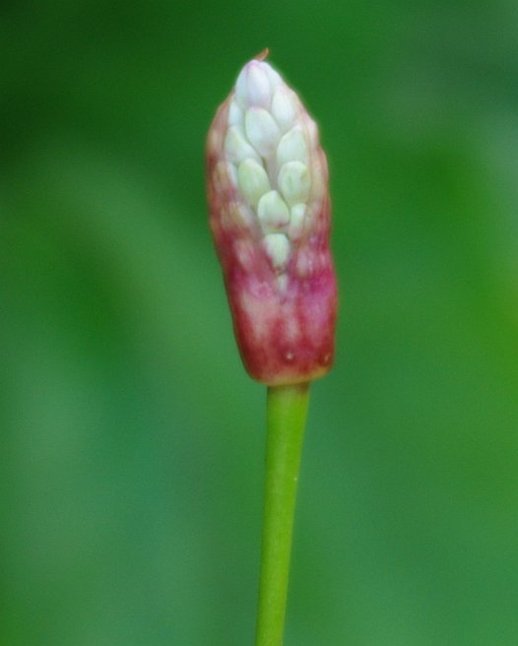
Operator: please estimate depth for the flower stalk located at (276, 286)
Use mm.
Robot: 101 mm
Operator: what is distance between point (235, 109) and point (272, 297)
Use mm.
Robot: 13 mm
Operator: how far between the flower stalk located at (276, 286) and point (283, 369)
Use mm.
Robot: 6 mm
